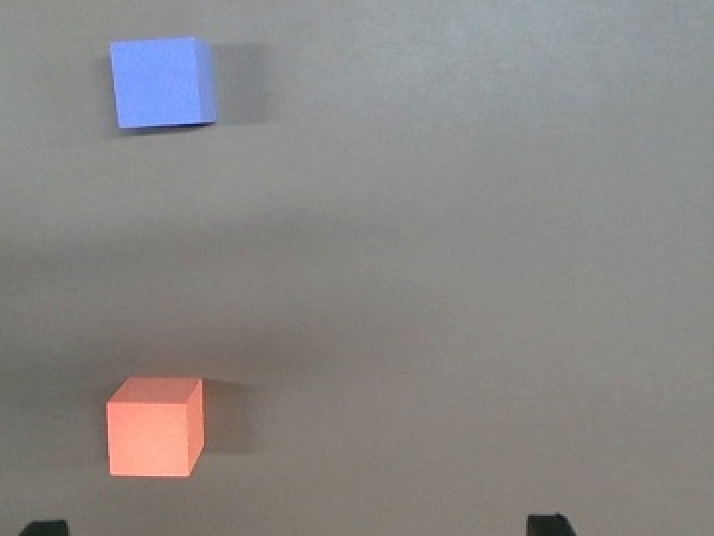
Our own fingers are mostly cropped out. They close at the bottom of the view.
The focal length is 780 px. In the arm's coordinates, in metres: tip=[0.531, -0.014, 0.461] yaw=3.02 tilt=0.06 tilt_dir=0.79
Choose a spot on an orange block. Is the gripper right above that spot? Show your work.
Orange block: at (153, 415)
Going straight down, the gripper lands at: (354, 228)
Gap right in the image ≈ -0.152 m
Gap up in the image ≈ -0.133 m
Image right, in the arm's axes = (cos(yaw), sin(yaw)) = (cos(3.02), sin(3.02)) = (-0.993, 0.121)
Image up, in the arm's axes = (-sin(yaw), cos(yaw)) = (-0.121, -0.993)
Move = gap right × image right + gap up × image up = -0.152 × (-0.993, 0.121) + (-0.133) × (-0.121, -0.993) = (0.167, 0.114) m
New position = tip + move = (0.531, -0.014) + (0.167, 0.114) = (0.698, 0.100) m
Distance to move = √(0.167² + 0.114²) = 0.202 m
Lined up (within 0.02 m)? 0.202 ≥ 0.02, so no
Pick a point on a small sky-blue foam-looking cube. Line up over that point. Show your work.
Small sky-blue foam-looking cube: at (161, 75)
Going straight down, the gripper lands at: (354, 228)
Gap right in the image ≈ -0.132 m
Gap up in the image ≈ 0.118 m
Image right, in the arm's axes = (cos(yaw), sin(yaw)) = (cos(3.02), sin(3.02)) = (-0.993, 0.121)
Image up, in the arm's axes = (-sin(yaw), cos(yaw)) = (-0.121, -0.993)
Move = gap right × image right + gap up × image up = -0.132 × (-0.993, 0.121) + 0.118 × (-0.121, -0.993) = (0.117, -0.133) m
New position = tip + move = (0.531, -0.014) + (0.117, -0.133) = (0.648, -0.147) m
Distance to move = √(0.117² + (-0.133)²) = 0.177 m
Lined up before moving (within 0.02 m)? 0.177 ≥ 0.02, so no
